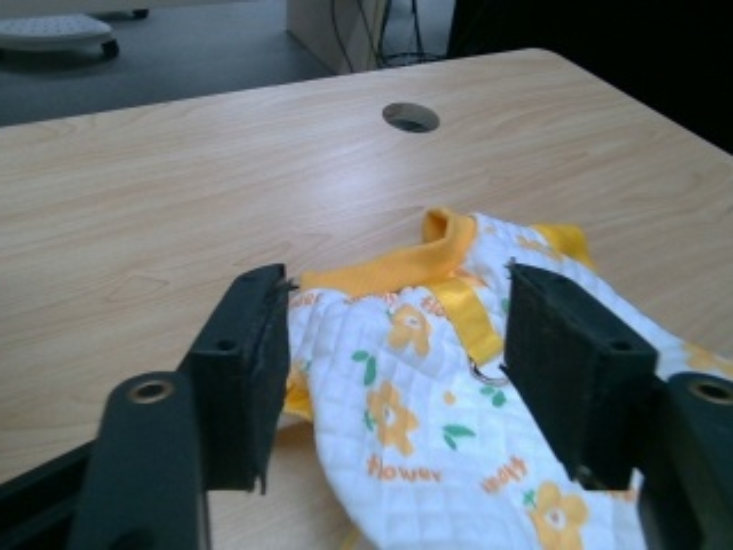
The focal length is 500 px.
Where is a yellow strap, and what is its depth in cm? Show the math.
Position in the image: (454, 294)
Endpoints: (444, 279), (491, 355)
Apparent span = √((491 − 444)² + (355 − 279)²) = 89 px
Physical span ≈ 4.3 cm
Distance from the camera = focal length × physical span ÷ apparent span = 500 × 4.3 ÷ 89 = 24.2 cm
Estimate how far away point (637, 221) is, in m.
0.354
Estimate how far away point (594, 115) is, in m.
0.459
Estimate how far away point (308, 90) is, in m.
0.427
